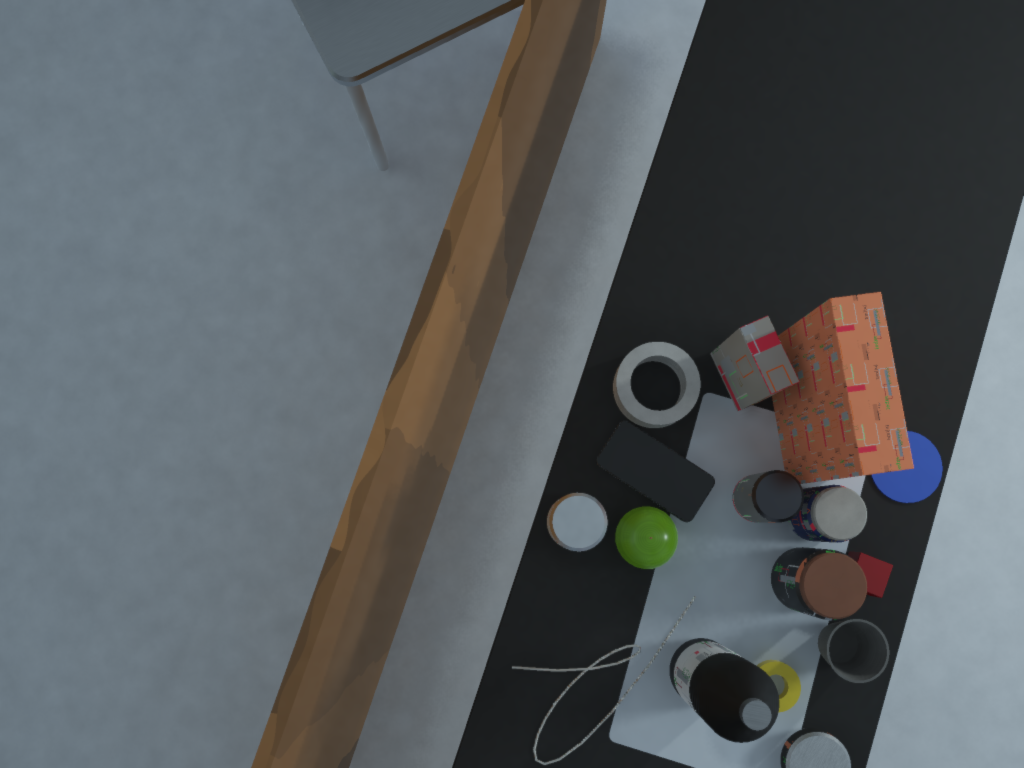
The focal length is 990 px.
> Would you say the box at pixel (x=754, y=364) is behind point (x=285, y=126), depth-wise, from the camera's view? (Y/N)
N
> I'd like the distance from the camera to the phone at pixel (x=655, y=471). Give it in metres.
1.37m
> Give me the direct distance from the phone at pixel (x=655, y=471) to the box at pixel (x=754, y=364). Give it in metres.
0.23m
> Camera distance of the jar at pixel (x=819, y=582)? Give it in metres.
1.22m
